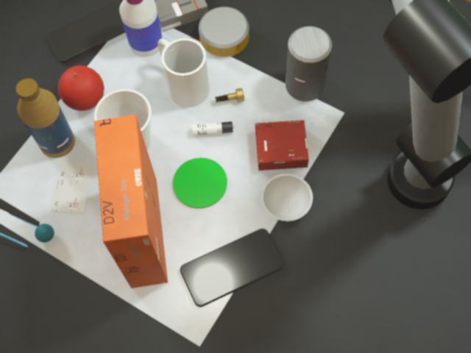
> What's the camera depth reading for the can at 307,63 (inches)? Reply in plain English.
The can at 307,63 lies at roughly 41.0 inches from the camera.
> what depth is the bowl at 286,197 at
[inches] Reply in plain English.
The range from the camera to the bowl at 286,197 is 42.2 inches.
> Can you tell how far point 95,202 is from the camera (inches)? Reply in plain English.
In this image, the depth of point 95,202 is roughly 42.6 inches.
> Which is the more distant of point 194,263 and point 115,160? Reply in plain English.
Out of point 194,263 and point 115,160, the one further from the camera is point 194,263.
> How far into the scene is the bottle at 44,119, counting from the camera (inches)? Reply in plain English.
The camera is separated from the bottle at 44,119 by 39.8 inches.
